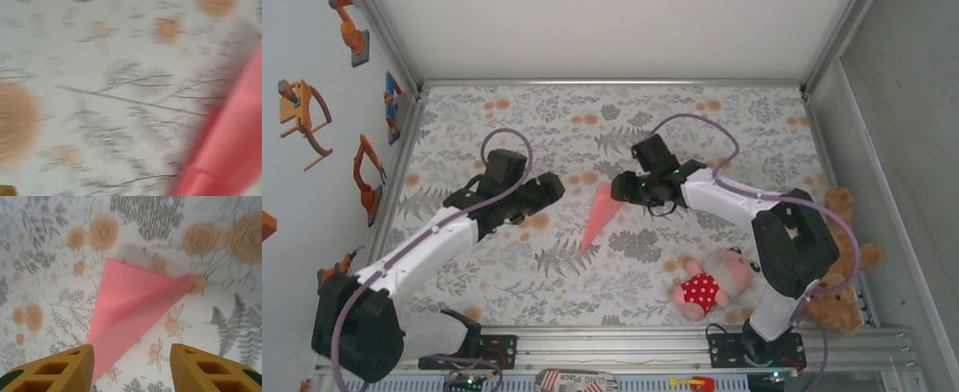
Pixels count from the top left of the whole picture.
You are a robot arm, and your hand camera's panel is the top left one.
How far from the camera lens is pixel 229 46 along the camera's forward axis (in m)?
0.261

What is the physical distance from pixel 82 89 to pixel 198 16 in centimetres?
9.9

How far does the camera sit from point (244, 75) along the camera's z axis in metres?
0.253

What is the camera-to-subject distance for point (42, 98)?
203mm

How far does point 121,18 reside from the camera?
0.724 feet

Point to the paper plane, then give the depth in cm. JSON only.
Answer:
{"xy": [238, 150], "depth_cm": 25.2}

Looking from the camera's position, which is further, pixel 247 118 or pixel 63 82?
pixel 247 118

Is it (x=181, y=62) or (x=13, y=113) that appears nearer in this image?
(x=13, y=113)

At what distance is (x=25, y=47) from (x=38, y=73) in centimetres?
1.6

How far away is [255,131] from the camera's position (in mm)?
258

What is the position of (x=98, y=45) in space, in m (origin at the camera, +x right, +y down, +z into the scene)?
(-0.019, -0.032, 0.215)

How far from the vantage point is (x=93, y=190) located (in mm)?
220

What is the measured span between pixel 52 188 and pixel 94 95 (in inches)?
2.27

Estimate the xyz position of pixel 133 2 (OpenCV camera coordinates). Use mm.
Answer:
(2, -62, 223)

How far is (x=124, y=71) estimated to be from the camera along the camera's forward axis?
8.82 inches

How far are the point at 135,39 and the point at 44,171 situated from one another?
0.096m

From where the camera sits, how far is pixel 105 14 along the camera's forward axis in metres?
0.216
